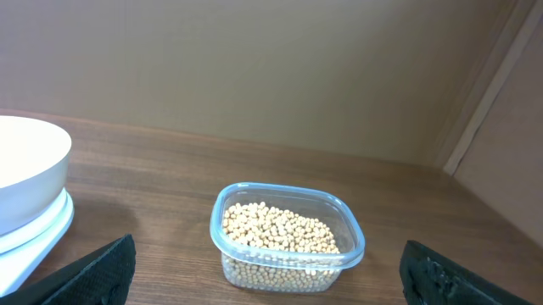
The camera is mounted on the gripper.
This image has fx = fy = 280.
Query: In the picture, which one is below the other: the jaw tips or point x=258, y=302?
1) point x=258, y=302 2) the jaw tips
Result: 1
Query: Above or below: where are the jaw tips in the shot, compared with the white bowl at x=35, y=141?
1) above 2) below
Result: 2
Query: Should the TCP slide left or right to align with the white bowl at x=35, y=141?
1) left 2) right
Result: 1
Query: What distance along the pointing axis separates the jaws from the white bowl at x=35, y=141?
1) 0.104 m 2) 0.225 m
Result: 2
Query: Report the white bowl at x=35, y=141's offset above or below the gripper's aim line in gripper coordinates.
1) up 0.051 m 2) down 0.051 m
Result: 2
